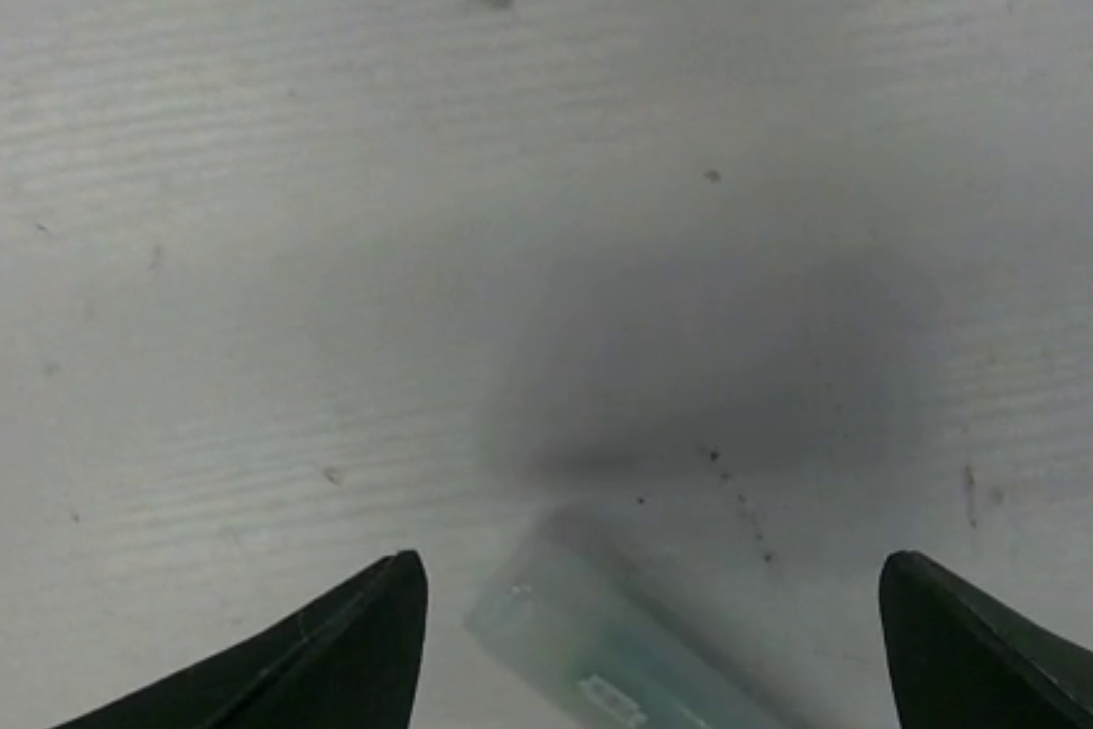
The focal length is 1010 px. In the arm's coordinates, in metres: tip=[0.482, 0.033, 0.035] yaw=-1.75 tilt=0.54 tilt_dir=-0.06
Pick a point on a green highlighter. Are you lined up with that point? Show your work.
Green highlighter: at (564, 623)
Spot straight below the gripper: (660, 461)
Error right in the picture ≈ -0.018 m
Error up in the picture ≈ -0.032 m
Picture right, in the arm's axes = (cos(yaw), sin(yaw)) = (cos(-1.75), sin(-1.75)) = (-0.178, -0.984)
Picture up, in the arm's axes = (-sin(yaw), cos(yaw)) = (0.984, -0.178)
Move = error right · picture right + error up · picture up = -0.018 · (-0.178, -0.984) + (-0.032) · (0.984, -0.178) = (-0.028, 0.023) m
Goal = tip + move = (0.482, 0.033) + (-0.028, 0.023) = (0.454, 0.056) m
Length of the move = √((-0.028)² + 0.023²) = 0.036 m
Lined up (within 0.02 m)? 0.036 ≥ 0.02, so no
